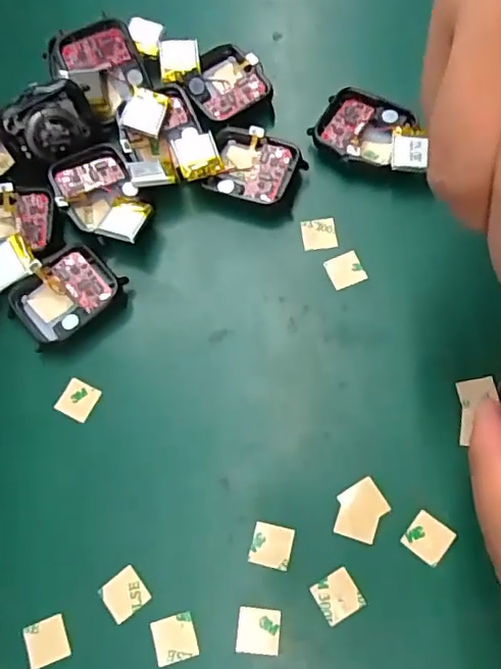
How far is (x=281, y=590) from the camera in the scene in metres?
0.213

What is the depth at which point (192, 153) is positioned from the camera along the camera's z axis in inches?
10.87

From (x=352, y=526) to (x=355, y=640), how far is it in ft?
0.131

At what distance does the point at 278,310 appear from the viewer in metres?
0.259

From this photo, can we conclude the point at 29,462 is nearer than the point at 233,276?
Yes

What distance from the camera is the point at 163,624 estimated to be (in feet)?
0.699

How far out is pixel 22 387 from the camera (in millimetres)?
255

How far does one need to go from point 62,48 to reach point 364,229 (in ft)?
0.547

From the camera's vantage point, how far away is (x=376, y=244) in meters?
0.266

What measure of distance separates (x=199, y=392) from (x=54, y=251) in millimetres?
94

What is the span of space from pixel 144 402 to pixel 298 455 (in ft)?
0.226

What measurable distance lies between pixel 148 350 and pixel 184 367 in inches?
0.71

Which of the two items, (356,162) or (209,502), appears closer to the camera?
(209,502)

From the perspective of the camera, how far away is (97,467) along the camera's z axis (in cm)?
24.1

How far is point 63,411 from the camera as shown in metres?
0.250

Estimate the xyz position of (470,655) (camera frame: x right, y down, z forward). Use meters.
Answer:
(0.077, 0.113, 0.197)

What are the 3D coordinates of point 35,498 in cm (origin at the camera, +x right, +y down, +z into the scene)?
(-8.7, 6.6, 23.7)

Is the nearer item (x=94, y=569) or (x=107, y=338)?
(x=94, y=569)

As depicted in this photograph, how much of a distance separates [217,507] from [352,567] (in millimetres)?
56

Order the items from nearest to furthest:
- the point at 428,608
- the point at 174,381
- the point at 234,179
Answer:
the point at 428,608, the point at 174,381, the point at 234,179

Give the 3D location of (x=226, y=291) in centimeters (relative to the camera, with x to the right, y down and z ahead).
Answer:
(-1.1, -1.9, 26.9)

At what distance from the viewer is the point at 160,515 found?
0.230m

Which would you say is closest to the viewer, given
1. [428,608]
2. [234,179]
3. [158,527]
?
[428,608]
